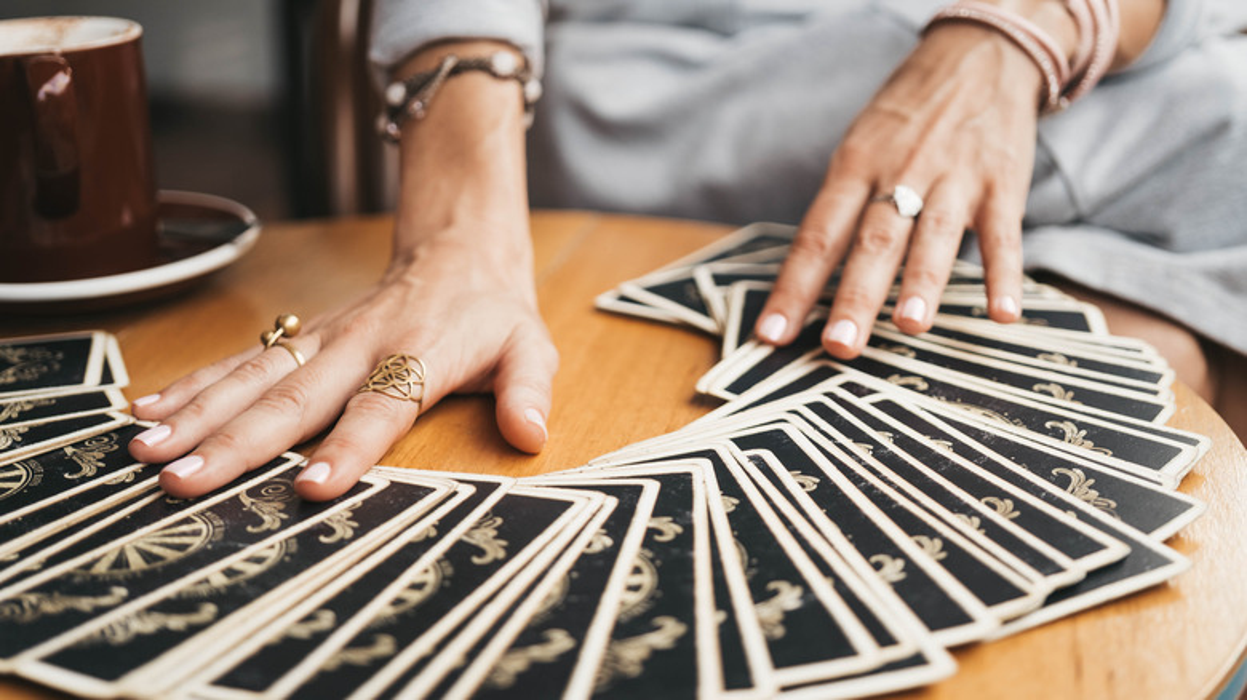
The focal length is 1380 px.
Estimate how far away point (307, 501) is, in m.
0.37
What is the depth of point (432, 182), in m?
0.53
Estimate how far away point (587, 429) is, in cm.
42.6
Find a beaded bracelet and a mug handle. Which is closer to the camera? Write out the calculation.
Beaded bracelet: pixel (446, 69), depth ≈ 55.2 cm
Mug handle: pixel (55, 135), depth ≈ 45.4 cm
Compare the depths: 45.4 < 55.2
Closer: mug handle
